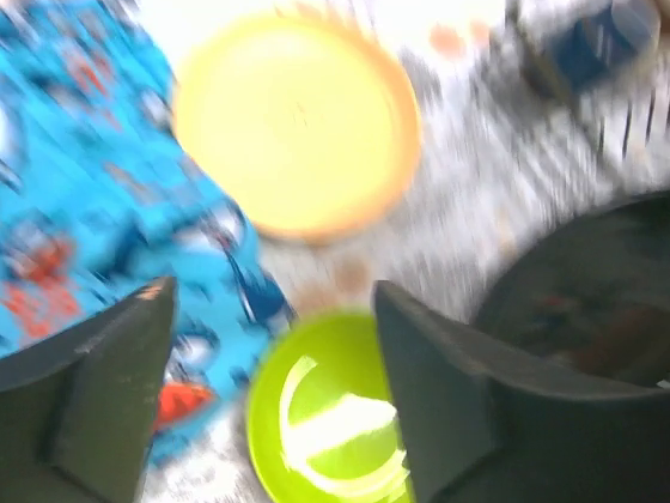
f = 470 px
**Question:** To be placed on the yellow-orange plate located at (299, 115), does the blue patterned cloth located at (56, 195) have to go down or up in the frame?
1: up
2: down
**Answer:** 1

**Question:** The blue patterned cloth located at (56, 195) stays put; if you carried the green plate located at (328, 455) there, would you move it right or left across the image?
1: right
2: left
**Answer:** 2

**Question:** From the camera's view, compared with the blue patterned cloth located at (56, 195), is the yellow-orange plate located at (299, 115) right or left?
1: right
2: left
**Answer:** 1

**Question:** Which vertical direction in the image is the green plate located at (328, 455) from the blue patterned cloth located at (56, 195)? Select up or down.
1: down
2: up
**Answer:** 1

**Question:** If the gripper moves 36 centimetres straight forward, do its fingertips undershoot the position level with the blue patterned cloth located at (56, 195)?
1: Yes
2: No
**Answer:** 2

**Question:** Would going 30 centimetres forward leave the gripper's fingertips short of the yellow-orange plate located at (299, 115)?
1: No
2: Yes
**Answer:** 1

